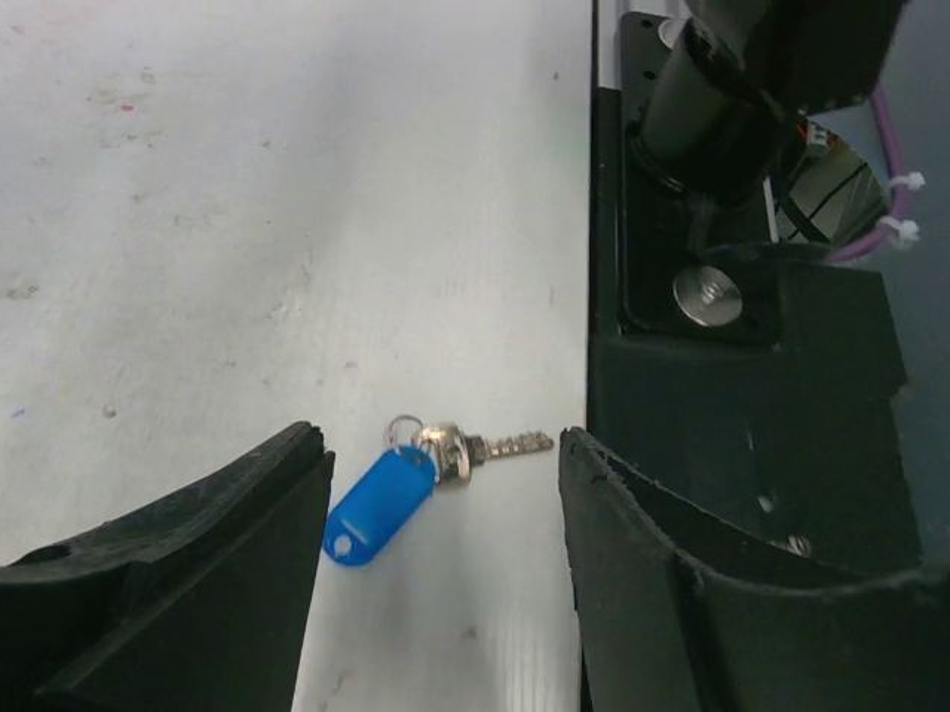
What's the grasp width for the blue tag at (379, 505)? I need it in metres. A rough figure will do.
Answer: 0.02
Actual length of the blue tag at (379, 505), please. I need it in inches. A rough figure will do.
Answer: 2
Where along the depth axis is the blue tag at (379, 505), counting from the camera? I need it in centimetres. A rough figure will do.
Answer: 22
